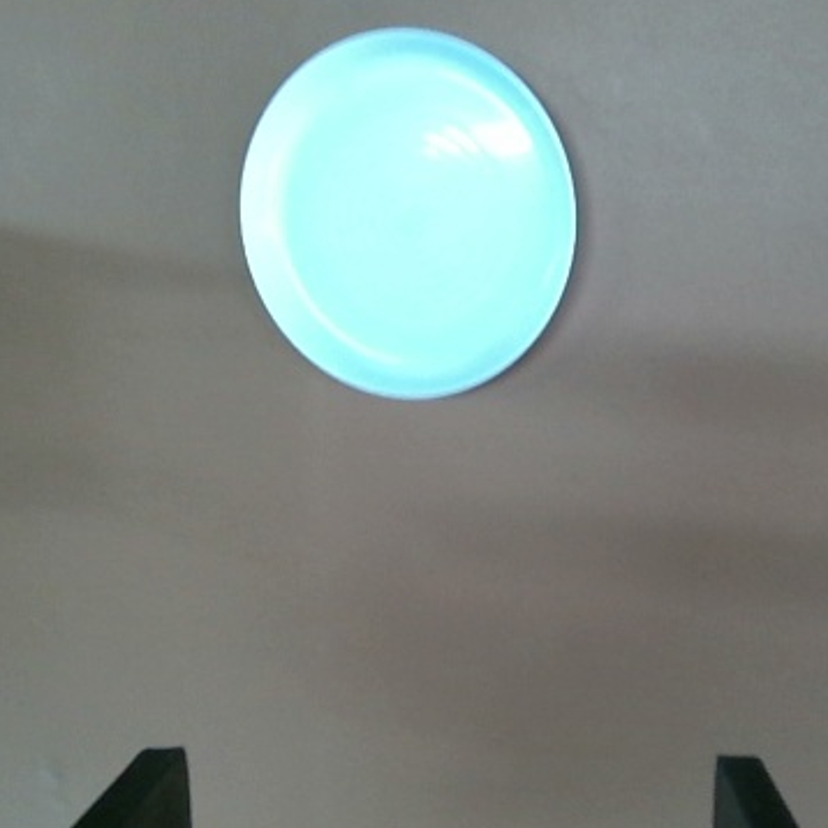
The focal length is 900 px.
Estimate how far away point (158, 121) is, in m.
0.504
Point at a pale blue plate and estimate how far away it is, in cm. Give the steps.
Pixel: (408, 193)
Endpoints: (408, 28), (408, 396)
Span in the image = 396 - 28 = 368 px
Actual span ≈ 18.8 cm
Distance = focal length × actual span / span in the image = 900 × 18.8 / 368 = 46.0 cm
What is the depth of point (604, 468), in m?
0.489
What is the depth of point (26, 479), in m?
0.593
